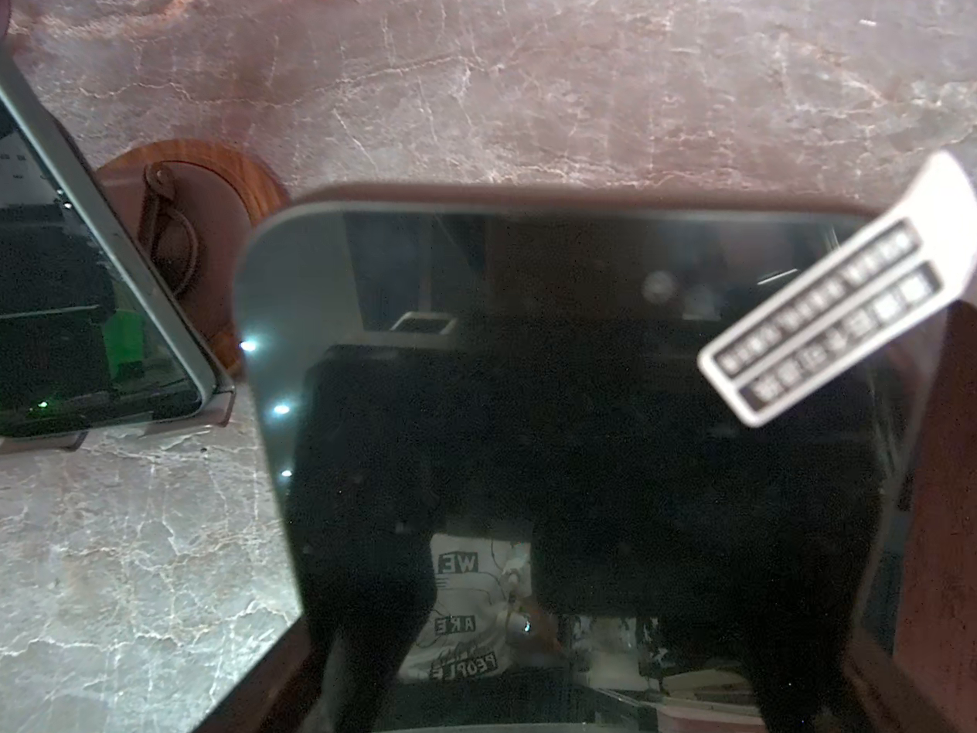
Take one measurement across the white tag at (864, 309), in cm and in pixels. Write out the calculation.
Real span ≈ 1.1 cm
Edge pixels: (822, 259), (891, 341)
Span in the image = √((891 − 822)² + (341 − 259)²) = 107 px
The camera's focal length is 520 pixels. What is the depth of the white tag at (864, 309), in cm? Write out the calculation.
Distance from the camera = focal length × real span ÷ span in the image = 520 × 1.1 ÷ 107 = 5.3 cm
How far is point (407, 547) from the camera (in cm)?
6.4
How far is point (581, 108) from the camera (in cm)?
20.7
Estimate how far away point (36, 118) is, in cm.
10.9
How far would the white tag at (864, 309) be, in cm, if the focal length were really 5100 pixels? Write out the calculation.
Distance from the camera = focal length × real span ÷ span in the image = 5100 × 1.1 ÷ 107 = 52.4 cm
